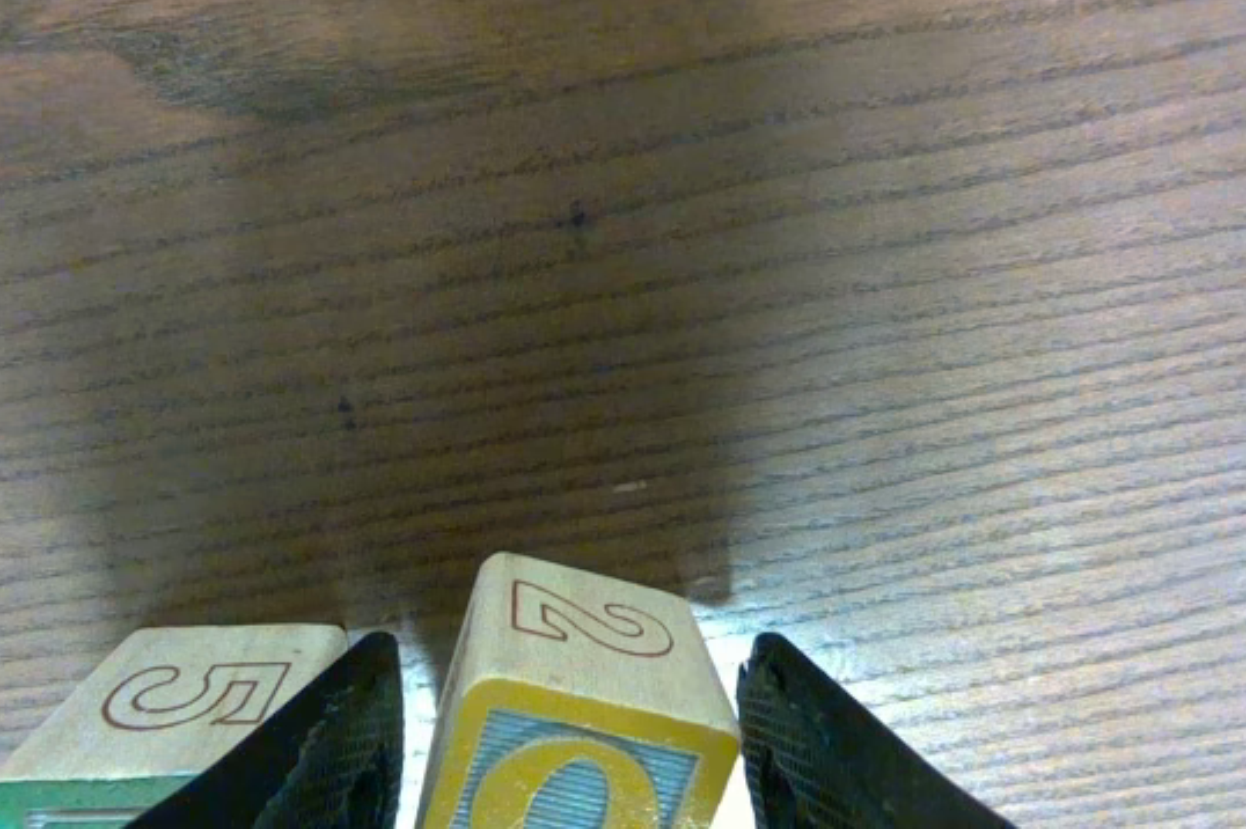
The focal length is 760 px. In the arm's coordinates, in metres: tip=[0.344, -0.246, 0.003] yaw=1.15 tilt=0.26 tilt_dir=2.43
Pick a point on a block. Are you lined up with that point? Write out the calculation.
Block: at (589, 735)
Going straight down, the gripper lands at: (559, 678)
Offset right in the picture: about 0.002 m
Offset up in the picture: about 0.003 m
Picture right, in the arm's axes = (cos(yaw), sin(yaw)) = (cos(1.15), sin(1.15)) = (0.408, 0.913)
Picture up, in the arm's axes = (-sin(yaw), cos(yaw)) = (-0.913, 0.408)
Move = offset right * picture right + offset up * picture up = 0.002 * (0.408, 0.913) + 0.003 * (-0.913, 0.408) = (-0.002, 0.003) m
Target = tip + move = (0.344, -0.246) + (-0.002, 0.003) = (0.342, -0.243) m
Length of the move = sqrt((-0.002)^2 + 0.003^2) = 0.004 m
Lined up (within 0.02 m)? 0.004 < 0.02, so yes
